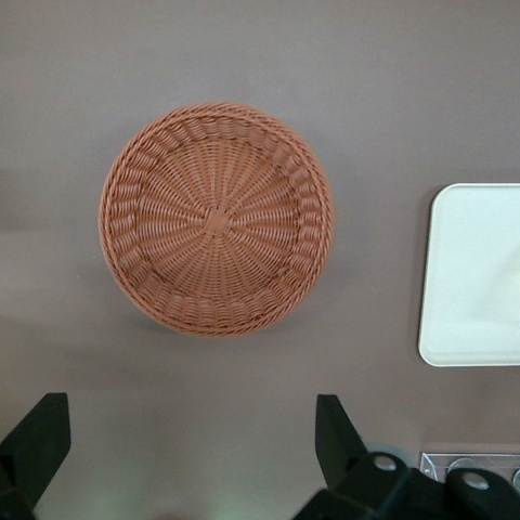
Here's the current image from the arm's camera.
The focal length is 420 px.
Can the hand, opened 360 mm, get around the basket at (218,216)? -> yes
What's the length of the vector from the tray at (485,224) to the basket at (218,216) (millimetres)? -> 372 mm
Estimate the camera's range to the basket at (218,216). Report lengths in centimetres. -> 56.4 cm
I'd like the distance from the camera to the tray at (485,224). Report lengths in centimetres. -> 58.1 cm
